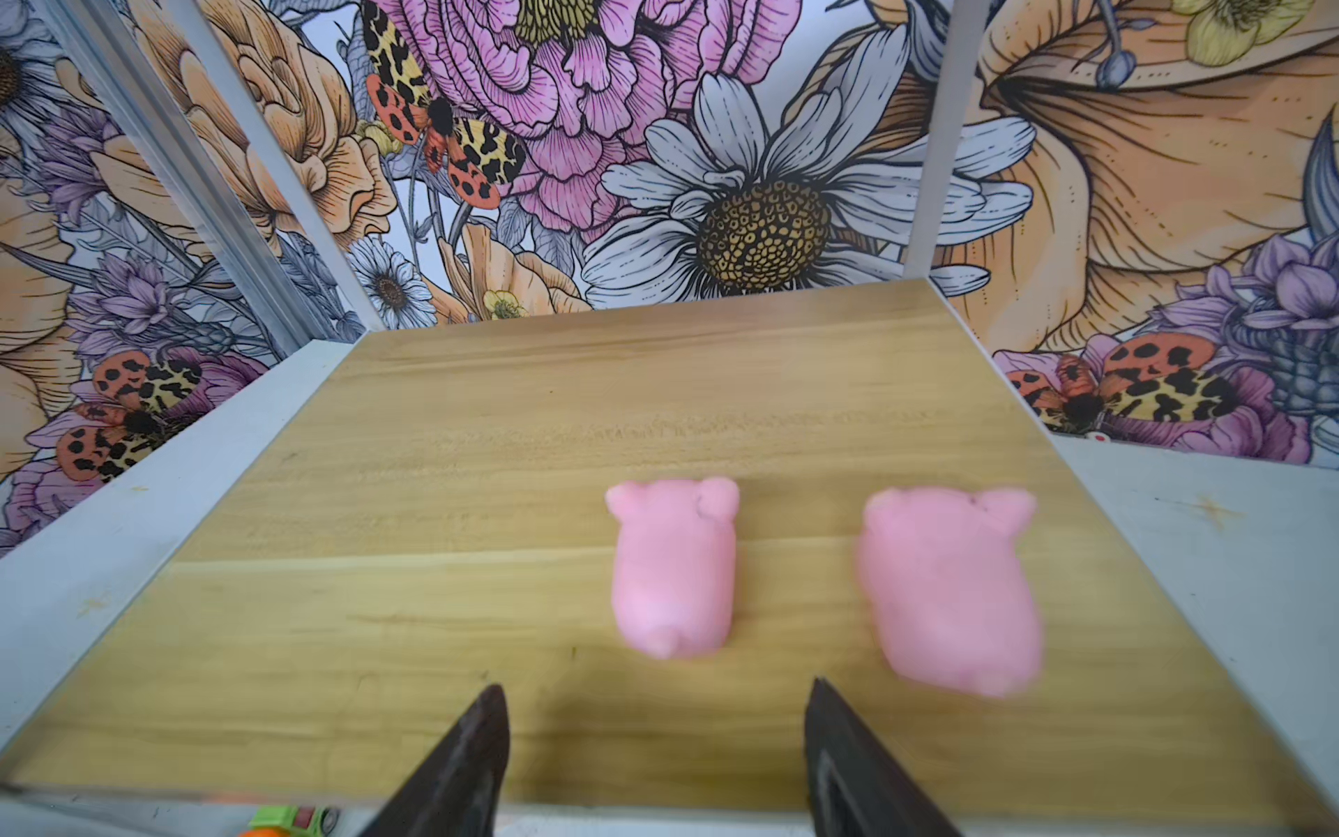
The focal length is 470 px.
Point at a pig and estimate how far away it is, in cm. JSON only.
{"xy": [676, 515], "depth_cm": 11.0}
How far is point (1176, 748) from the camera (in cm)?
9.0
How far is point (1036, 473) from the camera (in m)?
0.14
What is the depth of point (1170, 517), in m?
0.30
